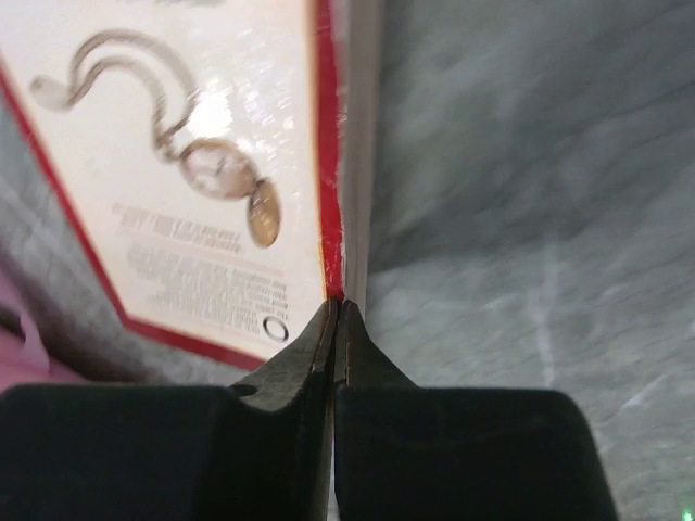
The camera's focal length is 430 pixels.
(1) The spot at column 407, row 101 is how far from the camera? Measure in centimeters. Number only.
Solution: 11.5
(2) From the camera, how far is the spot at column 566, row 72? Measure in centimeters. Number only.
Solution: 9.8
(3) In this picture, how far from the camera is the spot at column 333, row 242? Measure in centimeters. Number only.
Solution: 14.1
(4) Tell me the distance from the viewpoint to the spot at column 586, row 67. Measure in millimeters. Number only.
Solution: 97
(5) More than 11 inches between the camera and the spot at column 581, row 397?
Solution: no
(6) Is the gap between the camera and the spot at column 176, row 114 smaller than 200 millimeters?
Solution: yes
